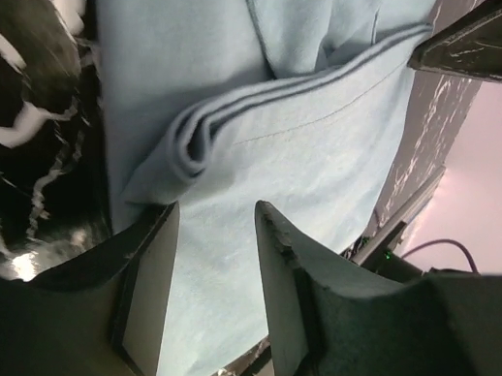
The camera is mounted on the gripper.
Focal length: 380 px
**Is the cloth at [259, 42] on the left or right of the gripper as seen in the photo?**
Right.

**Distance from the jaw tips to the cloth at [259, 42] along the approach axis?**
1.8 in.

